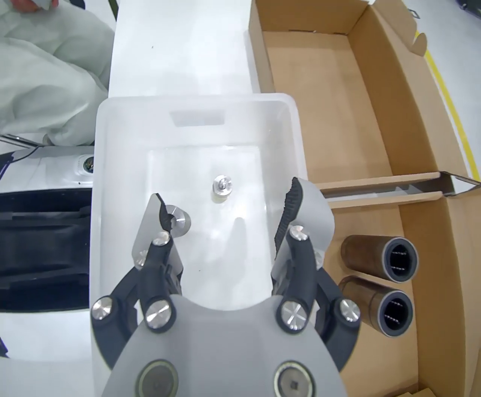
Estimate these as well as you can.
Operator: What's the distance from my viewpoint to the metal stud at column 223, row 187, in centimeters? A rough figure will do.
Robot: 21 cm
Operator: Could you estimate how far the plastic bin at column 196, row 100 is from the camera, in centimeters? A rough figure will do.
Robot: 18 cm
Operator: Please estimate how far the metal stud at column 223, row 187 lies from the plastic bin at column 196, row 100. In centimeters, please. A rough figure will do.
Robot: 10 cm
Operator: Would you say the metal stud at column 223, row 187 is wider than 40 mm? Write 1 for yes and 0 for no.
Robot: 0
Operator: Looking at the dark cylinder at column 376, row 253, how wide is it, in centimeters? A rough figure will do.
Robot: 5 cm
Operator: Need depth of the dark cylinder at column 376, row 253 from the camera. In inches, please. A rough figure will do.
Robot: 8 in
